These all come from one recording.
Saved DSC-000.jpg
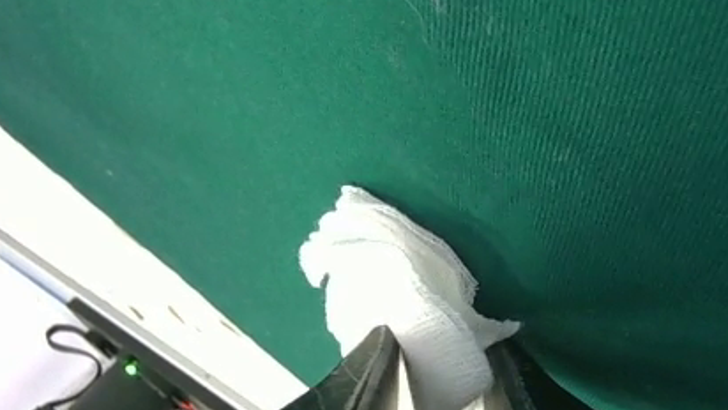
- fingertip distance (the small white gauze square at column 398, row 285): 2 cm
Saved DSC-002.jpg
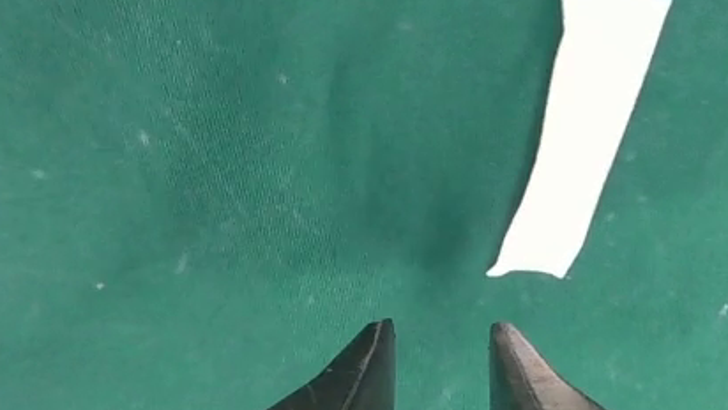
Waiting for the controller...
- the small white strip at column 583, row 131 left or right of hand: right
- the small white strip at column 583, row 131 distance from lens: 16 cm
